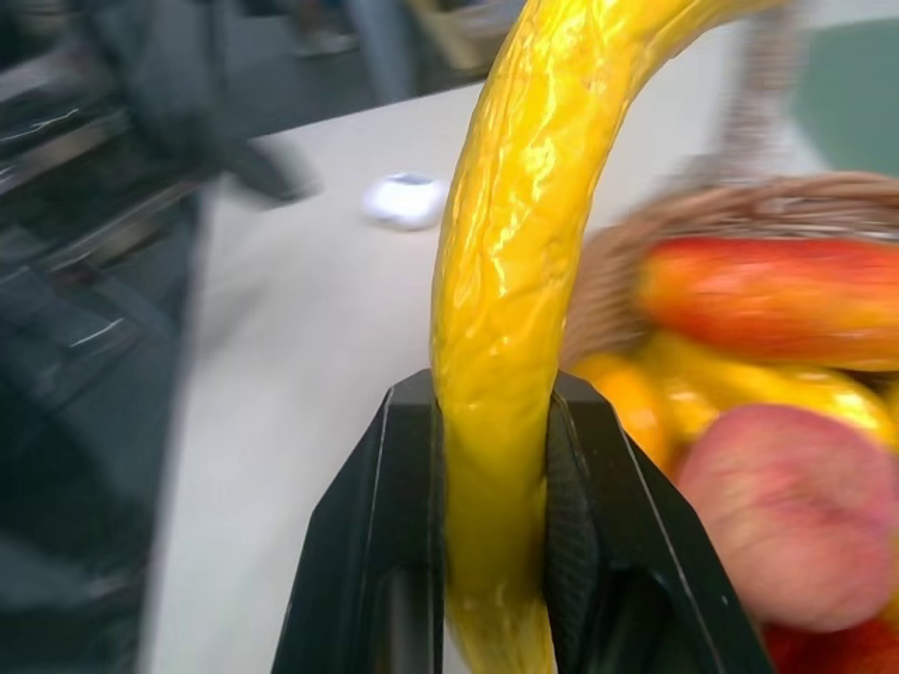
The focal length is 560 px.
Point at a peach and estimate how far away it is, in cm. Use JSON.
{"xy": [788, 487], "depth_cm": 15.3}
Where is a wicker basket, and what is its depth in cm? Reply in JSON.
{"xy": [747, 204], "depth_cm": 20.6}
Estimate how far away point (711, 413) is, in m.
0.212
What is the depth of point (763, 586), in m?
0.148
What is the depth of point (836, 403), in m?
0.196
